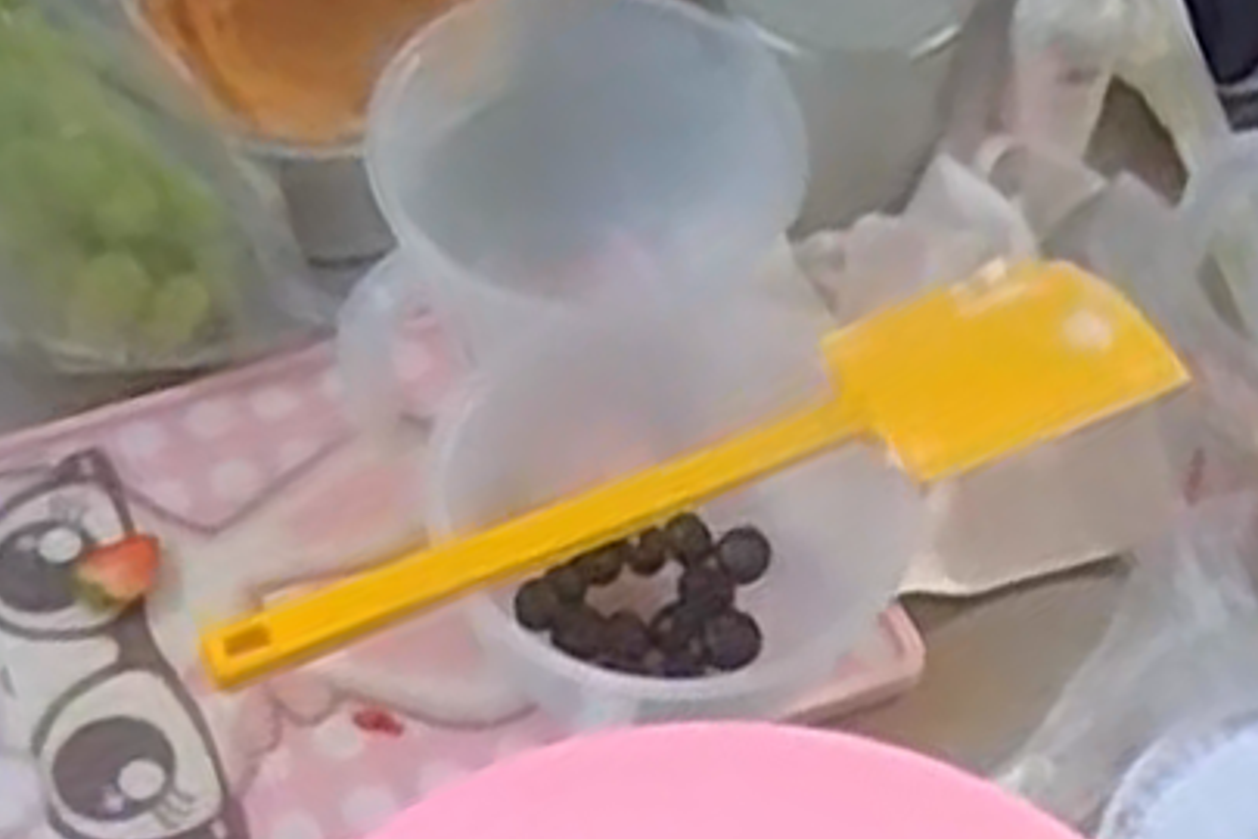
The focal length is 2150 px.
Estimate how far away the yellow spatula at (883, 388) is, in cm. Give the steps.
Opposite edges: (202, 668), (1139, 311)
Real size ≈ 32.0 cm
Size in pixels = √((1139 - 202)² + (668 - 311)²) = 1003 px
Depth = focal length × real size / size in pixels = 2150 × 32.0 / 1003 = 68.6 cm
